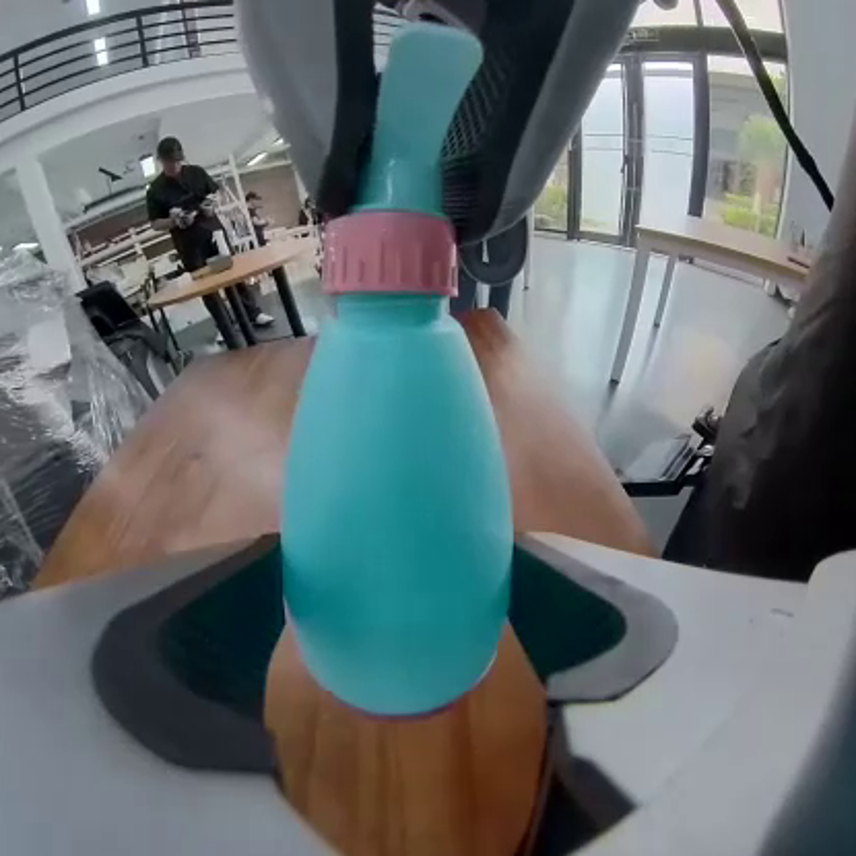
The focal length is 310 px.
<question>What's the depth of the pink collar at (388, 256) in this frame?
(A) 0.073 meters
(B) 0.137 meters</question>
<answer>A</answer>
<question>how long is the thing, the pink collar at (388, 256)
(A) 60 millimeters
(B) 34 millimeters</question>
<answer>B</answer>
